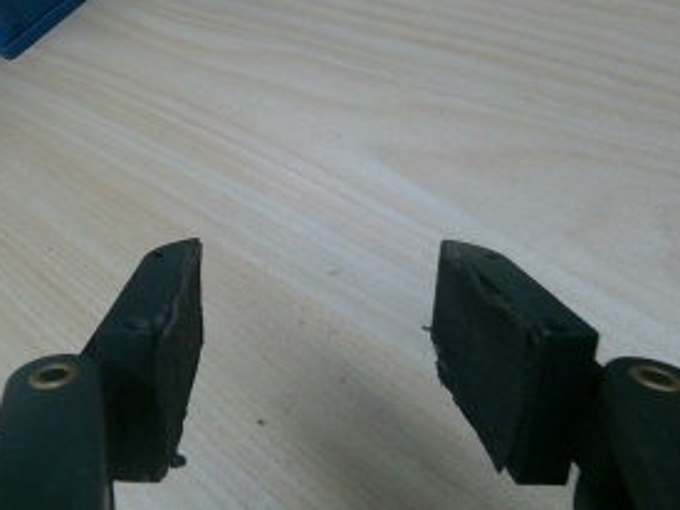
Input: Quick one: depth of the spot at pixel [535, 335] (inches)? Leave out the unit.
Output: 2.8
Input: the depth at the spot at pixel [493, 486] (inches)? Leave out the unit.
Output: 4.7
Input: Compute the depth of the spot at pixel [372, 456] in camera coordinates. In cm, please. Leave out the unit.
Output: 12.6
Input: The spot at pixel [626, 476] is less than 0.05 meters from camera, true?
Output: No.
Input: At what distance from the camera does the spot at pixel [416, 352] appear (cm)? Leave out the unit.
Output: 13.7
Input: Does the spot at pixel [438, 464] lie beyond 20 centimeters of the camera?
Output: No.
